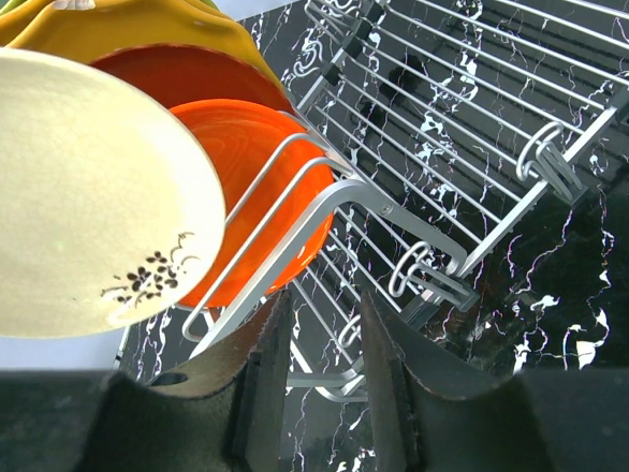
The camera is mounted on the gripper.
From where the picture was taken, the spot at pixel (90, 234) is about 21.1 centimeters away.
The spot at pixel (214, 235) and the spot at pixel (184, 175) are 3.5 centimeters apart.
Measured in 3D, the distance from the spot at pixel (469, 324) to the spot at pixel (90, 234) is 32.2 centimeters.
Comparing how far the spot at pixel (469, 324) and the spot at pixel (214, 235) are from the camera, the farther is the spot at pixel (469, 324).
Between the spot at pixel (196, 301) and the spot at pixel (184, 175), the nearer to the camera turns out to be the spot at pixel (184, 175).
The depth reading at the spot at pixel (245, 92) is 26.2 centimeters.
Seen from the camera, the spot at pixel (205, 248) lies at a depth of 22.1 centimeters.
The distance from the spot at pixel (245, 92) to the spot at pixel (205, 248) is 10.4 centimeters.
